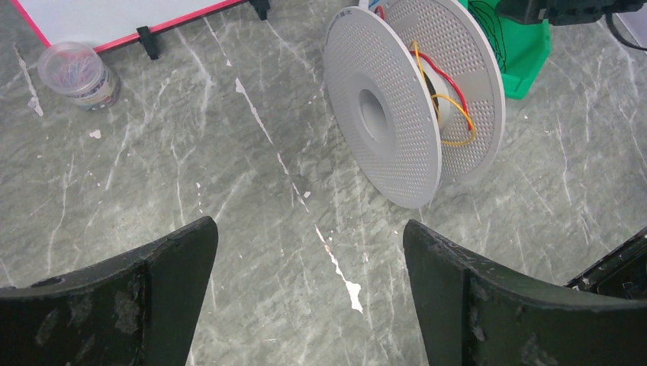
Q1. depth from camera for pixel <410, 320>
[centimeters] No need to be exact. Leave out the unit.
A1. 38

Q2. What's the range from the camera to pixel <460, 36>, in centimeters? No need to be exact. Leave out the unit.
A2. 26

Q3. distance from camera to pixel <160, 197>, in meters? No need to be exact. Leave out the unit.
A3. 0.38

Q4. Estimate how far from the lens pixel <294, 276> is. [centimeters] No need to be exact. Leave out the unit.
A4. 38

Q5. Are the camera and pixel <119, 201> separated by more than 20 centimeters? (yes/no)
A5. Yes.

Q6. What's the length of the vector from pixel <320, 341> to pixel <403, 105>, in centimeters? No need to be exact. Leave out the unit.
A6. 27

